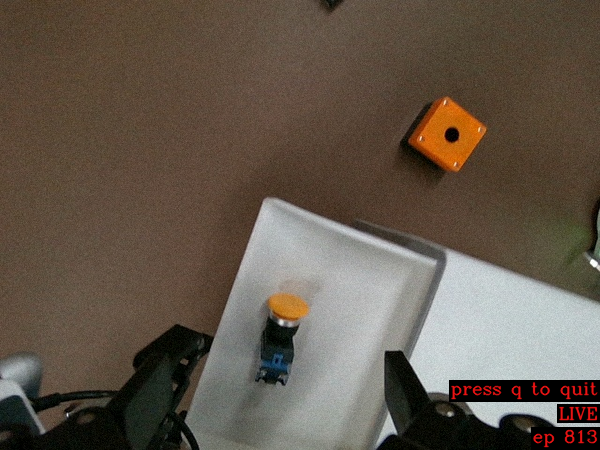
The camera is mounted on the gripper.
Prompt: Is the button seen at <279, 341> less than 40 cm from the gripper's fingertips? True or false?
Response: true

